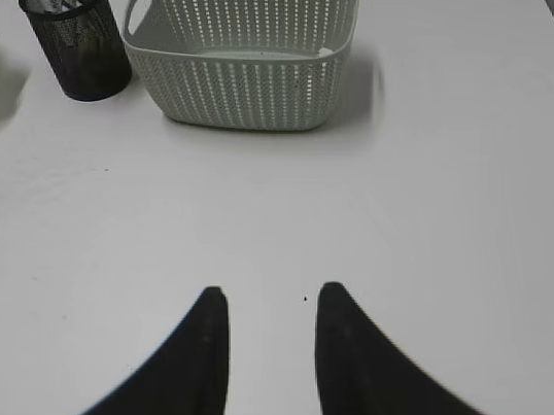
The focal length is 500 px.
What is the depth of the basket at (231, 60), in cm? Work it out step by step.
Actual size ≈ 18.8 cm
Edges: (131, 61), (347, 61)
Size in the image = 347 - 131 = 216 px
Depth = focal length × actual size / size in the image = 500 × 18.8 / 216 = 43.5 cm
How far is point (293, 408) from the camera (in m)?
0.327
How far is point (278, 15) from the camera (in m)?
0.524
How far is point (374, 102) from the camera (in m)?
0.499
